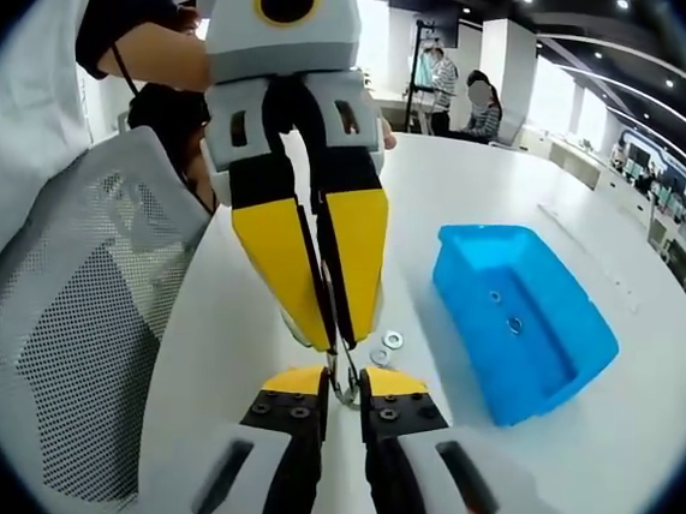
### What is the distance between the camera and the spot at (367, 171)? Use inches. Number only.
3.5

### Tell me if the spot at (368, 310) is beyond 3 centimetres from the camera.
yep

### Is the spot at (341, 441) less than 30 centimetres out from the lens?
yep

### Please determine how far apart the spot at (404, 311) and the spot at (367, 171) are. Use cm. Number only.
14.4

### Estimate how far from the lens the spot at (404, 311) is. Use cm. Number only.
20.3

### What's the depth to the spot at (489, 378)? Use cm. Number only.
14.0

